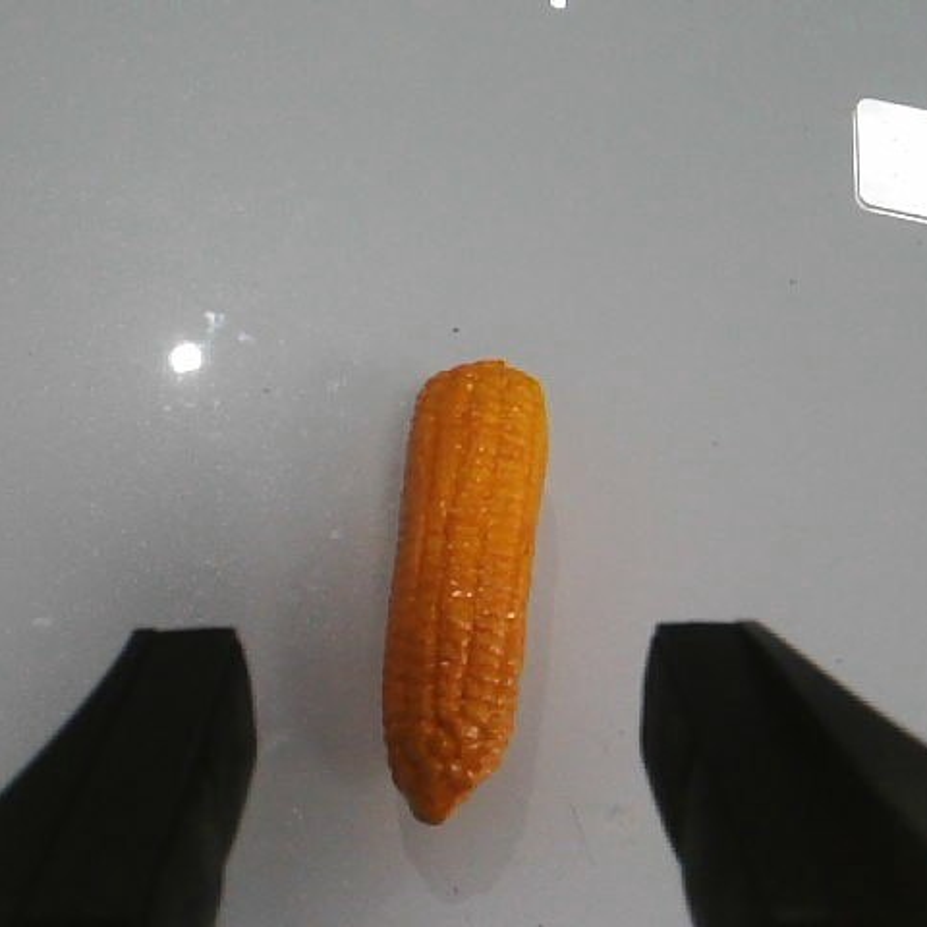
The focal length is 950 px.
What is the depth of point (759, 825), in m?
0.084
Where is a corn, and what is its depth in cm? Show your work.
Pixel: (468, 582)
Edges: (434, 824), (489, 360)
Size in pixels = √((489 − 434)² + (824 − 360)²) = 467 px
Physical size ≈ 13.5 cm
Depth = focal length × physical size / size in pixels = 950 × 13.5 / 467 = 27.5 cm
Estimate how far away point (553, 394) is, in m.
0.339
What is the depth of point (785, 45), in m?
0.439
